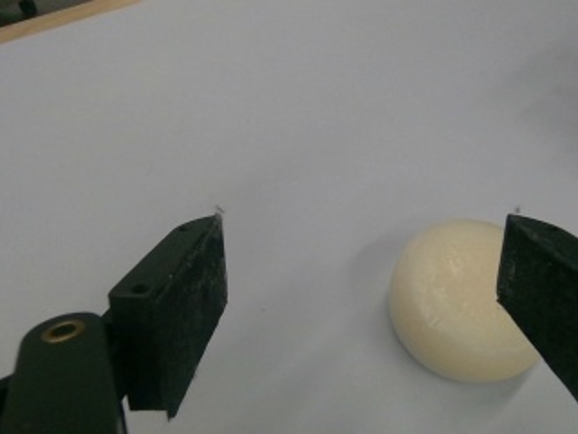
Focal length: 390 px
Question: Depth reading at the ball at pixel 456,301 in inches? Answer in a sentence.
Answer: Its depth is about 5.7 inches.

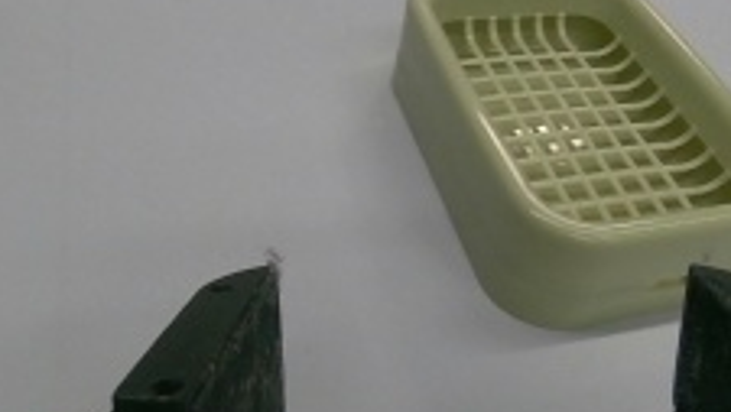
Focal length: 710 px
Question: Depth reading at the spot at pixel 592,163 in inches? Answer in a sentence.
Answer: Its depth is about 8.1 inches.

